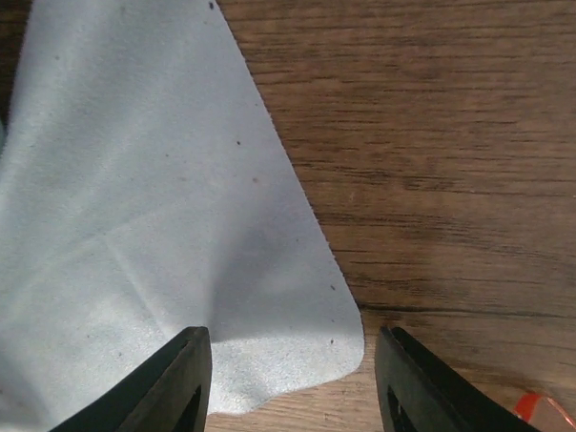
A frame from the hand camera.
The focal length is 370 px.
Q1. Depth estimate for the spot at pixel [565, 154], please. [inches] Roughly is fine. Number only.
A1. 3

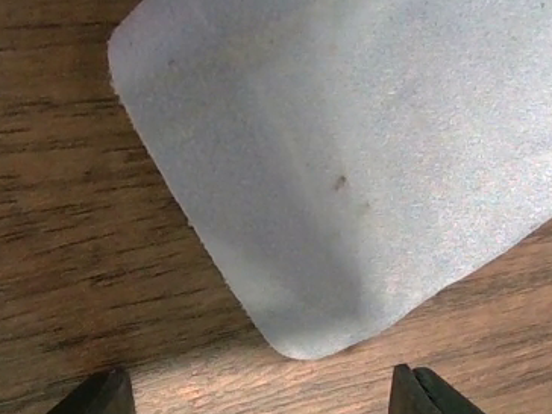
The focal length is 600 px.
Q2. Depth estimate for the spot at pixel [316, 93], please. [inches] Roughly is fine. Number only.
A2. 3

